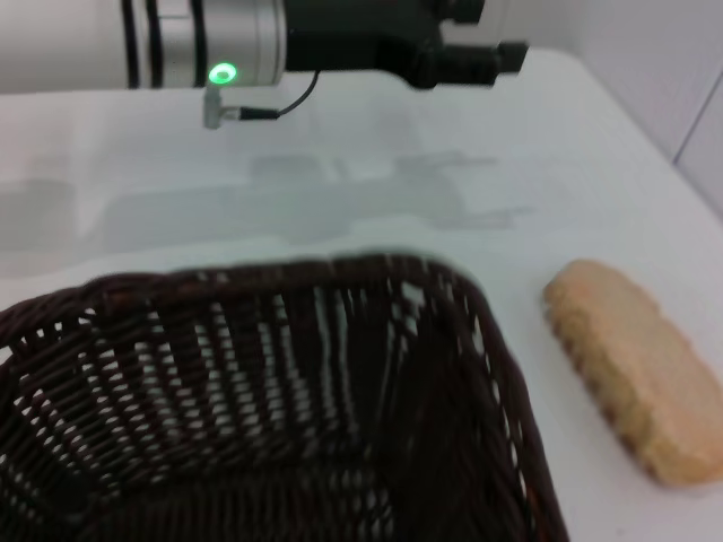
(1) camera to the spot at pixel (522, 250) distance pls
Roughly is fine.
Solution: The depth of the spot at pixel (522, 250) is 20 inches.
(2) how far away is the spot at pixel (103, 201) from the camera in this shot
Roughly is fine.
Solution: Relative to the camera, the spot at pixel (103, 201) sits at a depth of 19 inches.
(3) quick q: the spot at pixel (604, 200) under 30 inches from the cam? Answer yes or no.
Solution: yes
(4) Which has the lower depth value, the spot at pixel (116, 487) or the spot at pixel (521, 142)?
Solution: Of the spot at pixel (116, 487) and the spot at pixel (521, 142), the shallower in depth is the spot at pixel (116, 487).
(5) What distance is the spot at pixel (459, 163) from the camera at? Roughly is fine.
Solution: Looking through the camera, the spot at pixel (459, 163) is about 23 inches away.
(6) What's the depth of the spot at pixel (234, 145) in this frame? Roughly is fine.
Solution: The range from the camera to the spot at pixel (234, 145) is 22 inches.
